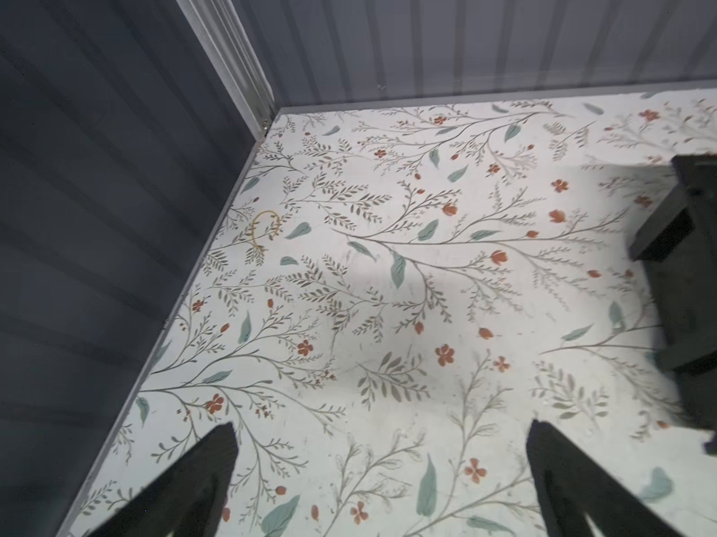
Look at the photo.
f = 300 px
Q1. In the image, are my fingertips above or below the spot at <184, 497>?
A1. Above.

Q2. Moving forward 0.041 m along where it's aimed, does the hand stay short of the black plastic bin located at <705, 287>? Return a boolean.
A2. True

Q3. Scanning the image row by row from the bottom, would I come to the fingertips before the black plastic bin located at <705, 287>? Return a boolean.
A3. True.

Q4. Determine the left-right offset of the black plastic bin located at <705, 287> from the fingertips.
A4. Right: 20.2 cm.

